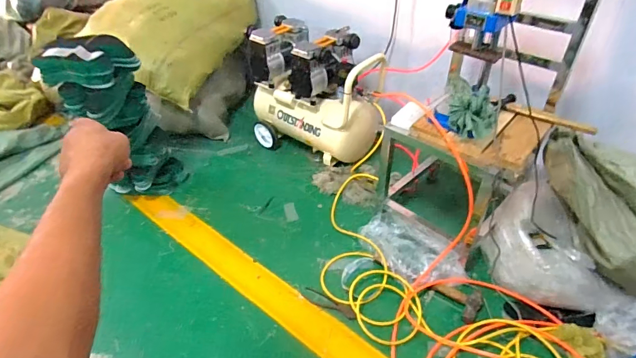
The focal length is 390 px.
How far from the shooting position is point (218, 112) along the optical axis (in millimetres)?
2227

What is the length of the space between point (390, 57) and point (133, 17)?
1231mm

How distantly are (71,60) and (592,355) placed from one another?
179.2 centimetres

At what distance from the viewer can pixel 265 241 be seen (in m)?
1.566

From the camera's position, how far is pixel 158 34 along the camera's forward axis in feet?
6.128

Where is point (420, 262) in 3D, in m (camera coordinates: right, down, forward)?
(0.359, 0.293, 1.375)

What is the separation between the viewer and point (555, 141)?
128.5 cm

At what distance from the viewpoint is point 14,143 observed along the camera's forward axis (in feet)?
6.986

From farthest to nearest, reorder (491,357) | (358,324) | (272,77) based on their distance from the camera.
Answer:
(272,77) > (358,324) > (491,357)

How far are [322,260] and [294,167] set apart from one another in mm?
587

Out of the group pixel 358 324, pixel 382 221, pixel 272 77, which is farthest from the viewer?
pixel 272 77

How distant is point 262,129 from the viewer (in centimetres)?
200.9

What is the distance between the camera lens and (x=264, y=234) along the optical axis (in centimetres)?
161.9

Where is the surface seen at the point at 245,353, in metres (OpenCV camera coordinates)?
(-0.220, 0.530, 1.196)

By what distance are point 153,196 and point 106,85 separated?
0.629 m

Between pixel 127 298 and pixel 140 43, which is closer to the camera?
pixel 127 298

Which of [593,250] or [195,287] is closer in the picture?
[593,250]

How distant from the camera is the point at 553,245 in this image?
1.233m

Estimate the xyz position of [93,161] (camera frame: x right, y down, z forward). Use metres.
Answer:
(-0.230, -0.018, 0.402)

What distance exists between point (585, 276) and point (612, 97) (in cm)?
73.4

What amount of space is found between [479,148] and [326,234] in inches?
27.23

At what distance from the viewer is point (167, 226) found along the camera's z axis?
1602mm

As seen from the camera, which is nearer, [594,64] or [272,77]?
[594,64]
